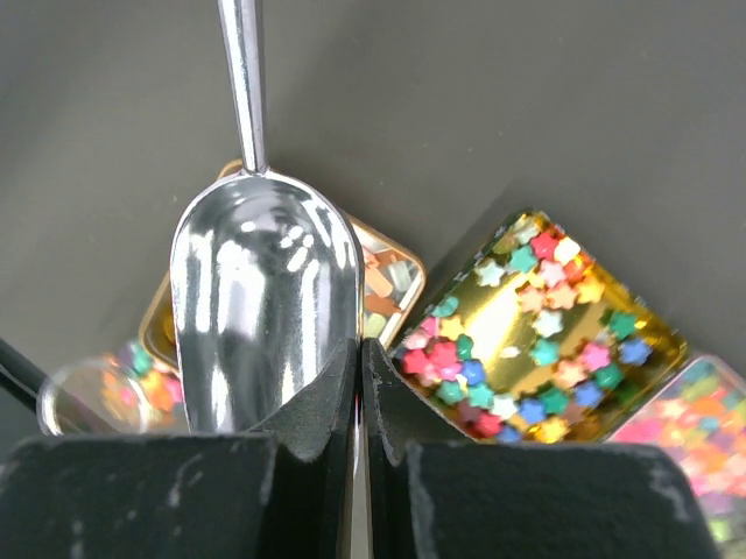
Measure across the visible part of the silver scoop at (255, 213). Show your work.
Physical span ≈ 4.6 cm
Opposite edges: (180, 220), (334, 206)
Apparent span = √((334 − 180)² + (220 − 206)²) = 155 px
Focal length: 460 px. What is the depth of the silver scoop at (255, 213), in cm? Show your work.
Distance = focal length × physical span / apparent span = 460 × 4.6 / 155 = 13.7 cm
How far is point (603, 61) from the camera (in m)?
0.369
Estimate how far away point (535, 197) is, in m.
0.389
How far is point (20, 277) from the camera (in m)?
0.441
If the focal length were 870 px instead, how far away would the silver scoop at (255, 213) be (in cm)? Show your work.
Distance = focal length × physical span / apparent span = 870 × 4.6 / 155 = 25.8 cm
